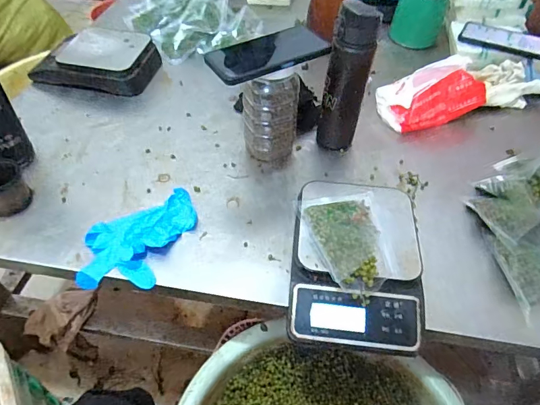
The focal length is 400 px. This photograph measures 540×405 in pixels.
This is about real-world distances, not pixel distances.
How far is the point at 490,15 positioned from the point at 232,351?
0.84 metres

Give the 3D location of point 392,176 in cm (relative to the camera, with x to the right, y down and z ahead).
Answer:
(19.4, -4.1, 63.6)

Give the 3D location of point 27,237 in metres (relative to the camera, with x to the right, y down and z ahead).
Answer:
(-0.326, 0.047, 0.543)

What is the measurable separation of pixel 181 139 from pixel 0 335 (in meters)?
0.56

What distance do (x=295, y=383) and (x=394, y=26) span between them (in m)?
0.80

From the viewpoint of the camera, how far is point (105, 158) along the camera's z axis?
64.8 centimetres

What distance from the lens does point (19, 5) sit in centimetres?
146.7

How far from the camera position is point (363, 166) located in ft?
2.14

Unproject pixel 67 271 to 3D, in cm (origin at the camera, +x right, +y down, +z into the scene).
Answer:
(-25.8, 8.7, 51.3)

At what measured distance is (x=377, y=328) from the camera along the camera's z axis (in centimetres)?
44.7

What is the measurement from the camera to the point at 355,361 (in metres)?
0.58

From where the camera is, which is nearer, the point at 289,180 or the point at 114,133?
the point at 289,180

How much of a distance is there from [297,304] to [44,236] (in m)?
0.35

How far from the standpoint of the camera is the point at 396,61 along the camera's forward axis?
0.88 meters

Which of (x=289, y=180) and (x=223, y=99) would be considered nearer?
(x=289, y=180)

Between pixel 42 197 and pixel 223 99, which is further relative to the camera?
pixel 223 99

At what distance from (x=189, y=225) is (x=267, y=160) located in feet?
0.58

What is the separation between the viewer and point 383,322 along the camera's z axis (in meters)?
0.45

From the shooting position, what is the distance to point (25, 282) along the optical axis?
76.6 cm

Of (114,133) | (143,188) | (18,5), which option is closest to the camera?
(143,188)

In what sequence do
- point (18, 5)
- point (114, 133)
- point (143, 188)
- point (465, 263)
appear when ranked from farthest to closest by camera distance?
1. point (18, 5)
2. point (114, 133)
3. point (143, 188)
4. point (465, 263)

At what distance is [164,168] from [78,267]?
0.657 ft

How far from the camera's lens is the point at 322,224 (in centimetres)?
48.0
